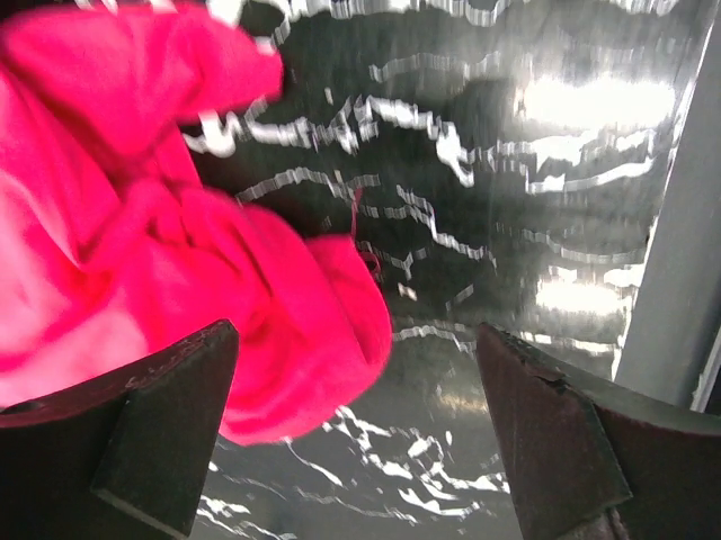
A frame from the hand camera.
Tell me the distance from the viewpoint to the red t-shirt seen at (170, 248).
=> The depth is 17.8cm.
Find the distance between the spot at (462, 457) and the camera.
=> Approximately 21.5cm.
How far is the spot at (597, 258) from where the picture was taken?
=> I'd say 17.1cm.
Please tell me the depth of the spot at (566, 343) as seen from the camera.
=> The spot at (566, 343) sits about 18.5cm away.
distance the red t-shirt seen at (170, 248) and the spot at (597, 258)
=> It's about 17.0cm.
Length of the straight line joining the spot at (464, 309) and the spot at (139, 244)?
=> Around 13.6cm, point to point.
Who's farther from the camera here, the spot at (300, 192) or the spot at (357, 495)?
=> The spot at (357, 495) lies farther out.
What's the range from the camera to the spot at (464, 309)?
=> Approximately 19.0cm.
